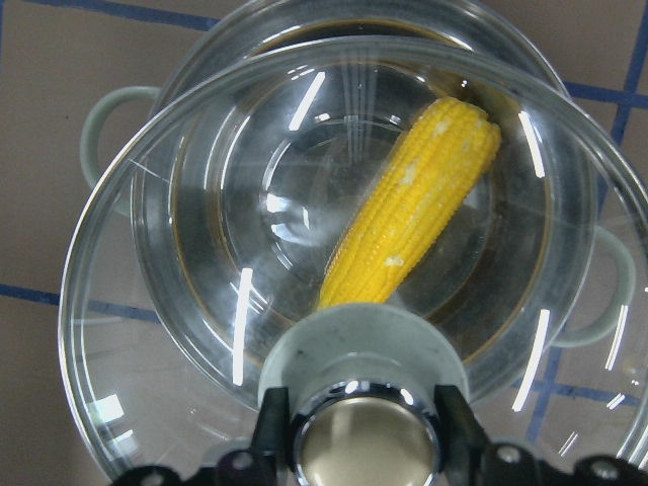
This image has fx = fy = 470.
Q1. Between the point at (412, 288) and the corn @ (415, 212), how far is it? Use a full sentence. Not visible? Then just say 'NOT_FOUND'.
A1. In the real scene, the corn @ (415, 212) and the point at (412, 288) are separated by 76 mm, point to point.

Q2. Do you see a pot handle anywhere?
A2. Yes

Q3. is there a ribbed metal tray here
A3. No

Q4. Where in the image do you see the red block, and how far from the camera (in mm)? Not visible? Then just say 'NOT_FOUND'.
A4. NOT_FOUND

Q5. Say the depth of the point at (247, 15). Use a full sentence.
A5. The range from the camera to the point at (247, 15) is 243 mm.

